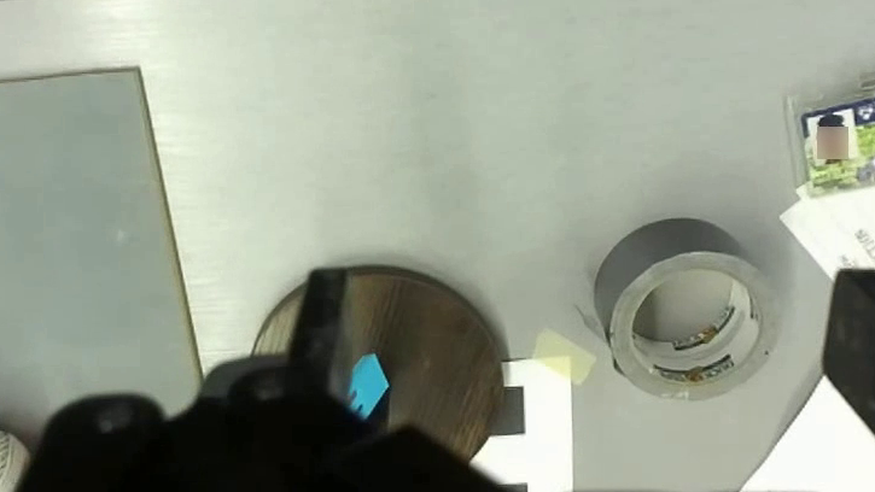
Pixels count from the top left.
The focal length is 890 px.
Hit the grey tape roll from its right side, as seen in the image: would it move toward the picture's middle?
yes
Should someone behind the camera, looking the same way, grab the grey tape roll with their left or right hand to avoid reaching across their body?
right
